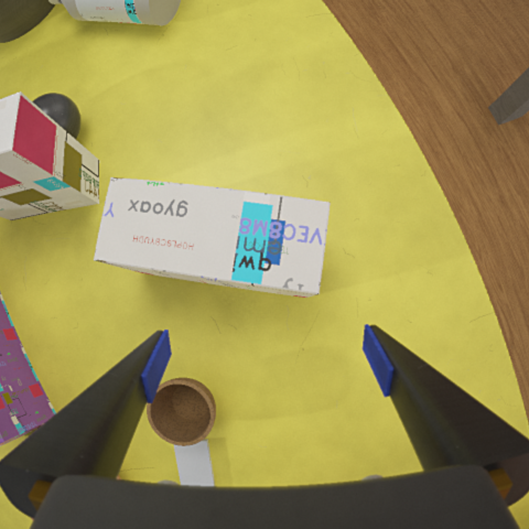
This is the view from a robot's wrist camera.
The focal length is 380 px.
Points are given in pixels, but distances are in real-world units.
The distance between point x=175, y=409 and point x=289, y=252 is 15.6 centimetres.
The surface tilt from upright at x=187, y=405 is 90 deg.
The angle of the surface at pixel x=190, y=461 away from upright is 90 deg.
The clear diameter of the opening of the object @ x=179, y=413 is 4.2 centimetres.
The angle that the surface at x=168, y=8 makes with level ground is 90 deg.
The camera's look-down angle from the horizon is 84 deg.
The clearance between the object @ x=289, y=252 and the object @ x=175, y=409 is 6.7 centimetres.
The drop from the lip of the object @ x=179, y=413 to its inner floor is 3.3 centimetres.
